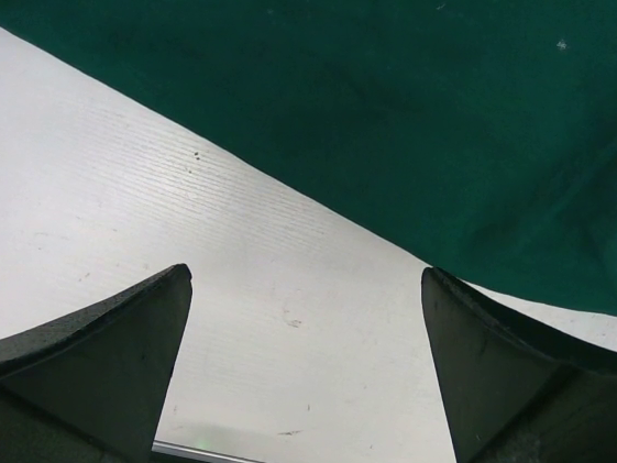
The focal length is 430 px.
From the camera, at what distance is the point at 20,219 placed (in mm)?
267

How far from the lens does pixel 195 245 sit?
11.10 inches

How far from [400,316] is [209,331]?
0.137m

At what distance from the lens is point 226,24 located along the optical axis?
22.6 centimetres

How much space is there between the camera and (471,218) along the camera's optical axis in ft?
0.881

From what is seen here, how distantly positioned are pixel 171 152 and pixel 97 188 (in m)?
0.051

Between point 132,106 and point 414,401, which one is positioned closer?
point 132,106

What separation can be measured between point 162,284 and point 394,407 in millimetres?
280

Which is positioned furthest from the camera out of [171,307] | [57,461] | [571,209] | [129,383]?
[571,209]

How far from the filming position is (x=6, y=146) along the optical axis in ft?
0.821

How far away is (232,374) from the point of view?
32.3 cm

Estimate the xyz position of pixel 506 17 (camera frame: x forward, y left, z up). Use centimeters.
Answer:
(22.3, -10.5, 11.4)

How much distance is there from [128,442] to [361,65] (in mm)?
205

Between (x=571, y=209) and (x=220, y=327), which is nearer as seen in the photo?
(x=571, y=209)

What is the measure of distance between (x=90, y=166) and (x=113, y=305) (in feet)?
0.599

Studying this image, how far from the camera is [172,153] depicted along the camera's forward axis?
10.17 inches

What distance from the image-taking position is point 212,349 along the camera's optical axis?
0.313m

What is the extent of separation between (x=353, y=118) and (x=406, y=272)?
0.116m

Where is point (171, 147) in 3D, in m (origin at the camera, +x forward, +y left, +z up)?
(0.257, 0.081, 0.049)

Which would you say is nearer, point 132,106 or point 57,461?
point 57,461

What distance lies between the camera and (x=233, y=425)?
342 millimetres

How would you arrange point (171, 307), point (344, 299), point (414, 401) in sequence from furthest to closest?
point (414, 401), point (344, 299), point (171, 307)

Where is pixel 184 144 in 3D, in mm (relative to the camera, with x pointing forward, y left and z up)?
(257, 73, 51)
